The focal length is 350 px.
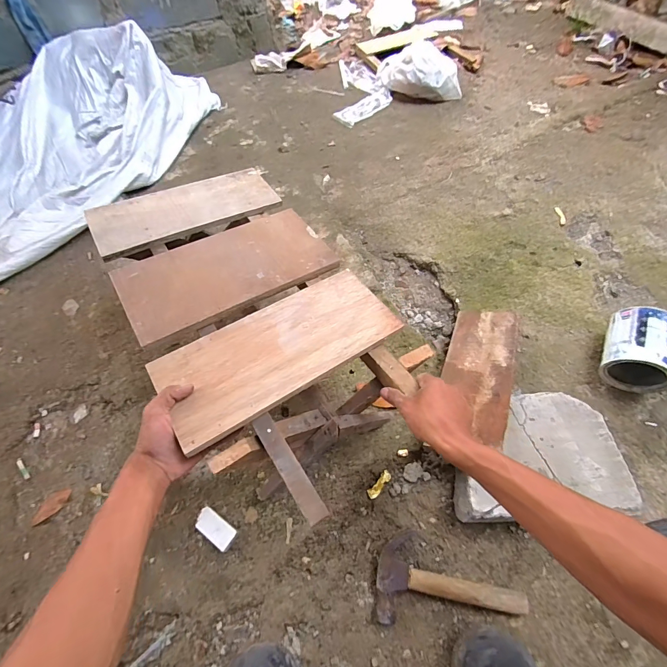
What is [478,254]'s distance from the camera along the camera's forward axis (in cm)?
90.2

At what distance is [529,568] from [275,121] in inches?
56.09

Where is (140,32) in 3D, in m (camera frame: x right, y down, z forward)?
(-0.605, -0.943, 1.111)

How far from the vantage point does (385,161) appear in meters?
1.106

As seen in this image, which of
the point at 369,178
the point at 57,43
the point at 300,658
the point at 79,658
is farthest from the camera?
the point at 57,43

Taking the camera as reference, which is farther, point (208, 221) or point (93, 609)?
point (208, 221)

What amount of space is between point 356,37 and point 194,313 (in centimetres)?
165.7

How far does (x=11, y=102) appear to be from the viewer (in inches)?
47.56

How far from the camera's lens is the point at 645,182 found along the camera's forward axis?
1005 millimetres

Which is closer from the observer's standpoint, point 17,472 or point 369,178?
point 17,472

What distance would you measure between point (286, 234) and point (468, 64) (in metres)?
1.272

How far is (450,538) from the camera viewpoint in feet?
1.899

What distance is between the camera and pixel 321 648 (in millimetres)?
517

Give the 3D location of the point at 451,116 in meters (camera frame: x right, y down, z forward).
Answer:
(0.410, -0.754, 1.233)

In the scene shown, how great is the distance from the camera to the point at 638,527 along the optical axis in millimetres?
294

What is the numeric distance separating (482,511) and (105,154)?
1341 mm

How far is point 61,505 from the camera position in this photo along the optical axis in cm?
63.8

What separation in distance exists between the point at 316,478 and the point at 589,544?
1.384ft

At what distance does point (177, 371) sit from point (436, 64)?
1335 mm

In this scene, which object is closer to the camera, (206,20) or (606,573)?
(606,573)

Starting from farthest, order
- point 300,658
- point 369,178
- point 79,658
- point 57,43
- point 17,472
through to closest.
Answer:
point 57,43, point 369,178, point 17,472, point 300,658, point 79,658

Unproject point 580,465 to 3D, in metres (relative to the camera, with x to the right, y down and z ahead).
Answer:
(0.395, 0.211, 0.567)

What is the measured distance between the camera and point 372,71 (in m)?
1.368
